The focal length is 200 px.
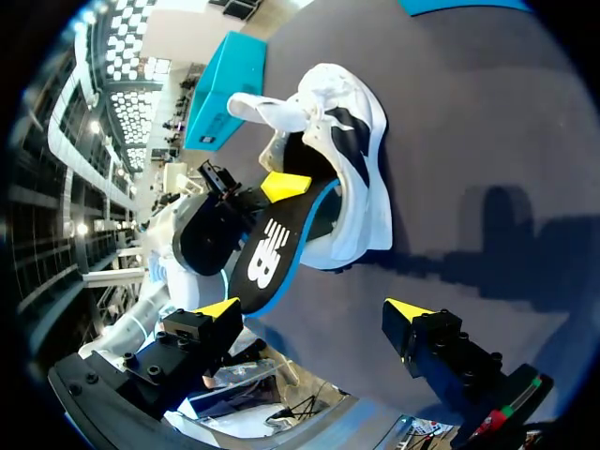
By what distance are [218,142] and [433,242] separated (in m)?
0.70

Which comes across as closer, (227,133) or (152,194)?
(227,133)

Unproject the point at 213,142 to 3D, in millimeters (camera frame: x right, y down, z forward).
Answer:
(-353, -312, 583)

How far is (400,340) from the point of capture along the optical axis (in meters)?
0.08

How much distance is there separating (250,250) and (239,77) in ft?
1.56

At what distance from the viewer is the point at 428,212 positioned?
0.19m

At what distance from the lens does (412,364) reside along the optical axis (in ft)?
0.21

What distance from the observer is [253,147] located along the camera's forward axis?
45.3cm

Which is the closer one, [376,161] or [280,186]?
[280,186]

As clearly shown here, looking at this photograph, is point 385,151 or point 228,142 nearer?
point 385,151

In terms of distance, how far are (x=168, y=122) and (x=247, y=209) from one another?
29.157 ft

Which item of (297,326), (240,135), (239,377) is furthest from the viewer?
(239,377)

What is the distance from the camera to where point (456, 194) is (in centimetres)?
16.5

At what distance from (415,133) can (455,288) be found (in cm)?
18.1

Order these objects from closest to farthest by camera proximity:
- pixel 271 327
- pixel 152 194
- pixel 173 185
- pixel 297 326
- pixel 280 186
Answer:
pixel 280 186
pixel 297 326
pixel 271 327
pixel 173 185
pixel 152 194

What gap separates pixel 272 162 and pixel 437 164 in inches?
7.09

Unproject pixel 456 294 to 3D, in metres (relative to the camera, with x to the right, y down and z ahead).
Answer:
(0.157, 0.071, 0.167)

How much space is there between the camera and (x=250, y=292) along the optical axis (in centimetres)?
13.1

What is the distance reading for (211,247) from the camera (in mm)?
193

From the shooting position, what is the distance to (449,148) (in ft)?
0.53

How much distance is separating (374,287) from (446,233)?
0.383 feet

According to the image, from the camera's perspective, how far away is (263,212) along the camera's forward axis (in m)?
0.18

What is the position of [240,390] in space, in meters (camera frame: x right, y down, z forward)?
(-0.980, 2.157, 1.868)
